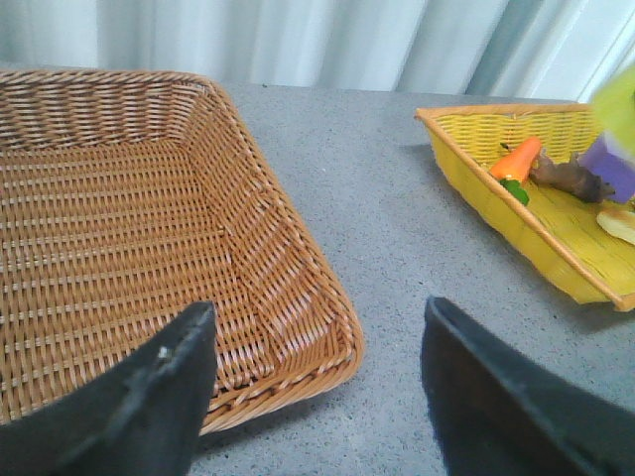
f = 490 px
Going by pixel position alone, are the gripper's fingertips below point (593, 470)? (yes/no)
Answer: No
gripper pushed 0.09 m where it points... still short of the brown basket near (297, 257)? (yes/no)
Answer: Yes
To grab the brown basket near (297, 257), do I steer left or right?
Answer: Left
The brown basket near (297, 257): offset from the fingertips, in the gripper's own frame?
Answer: Left: 0.011 m, down: 0.068 m and forward: 0.202 m
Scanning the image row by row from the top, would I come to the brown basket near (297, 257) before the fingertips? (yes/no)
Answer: Yes
